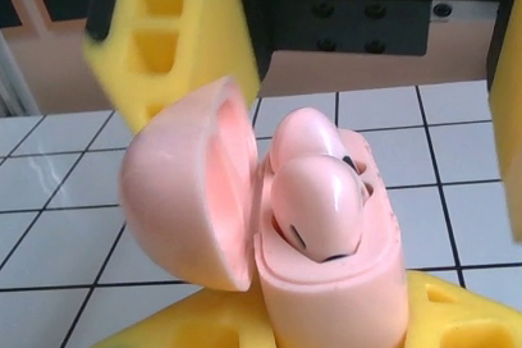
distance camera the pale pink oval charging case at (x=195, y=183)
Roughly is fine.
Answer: About 0.06 metres from the camera.
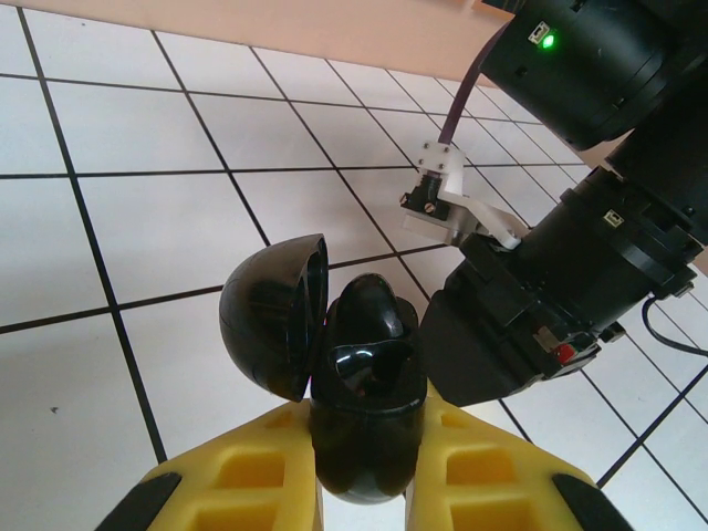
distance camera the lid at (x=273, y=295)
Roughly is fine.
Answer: About 0.07 metres from the camera.
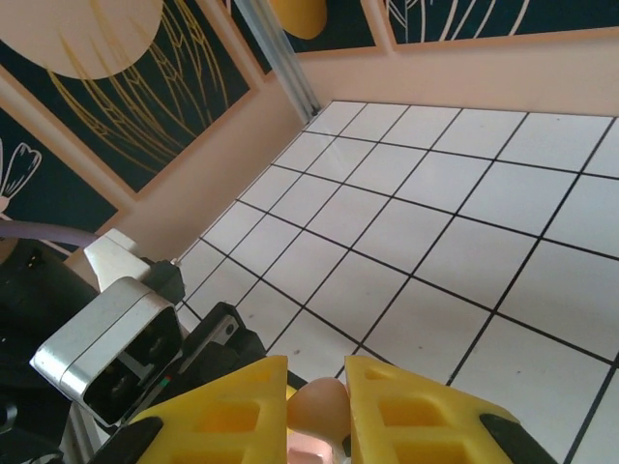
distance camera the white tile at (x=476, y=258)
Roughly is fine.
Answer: About 0.42 metres from the camera.
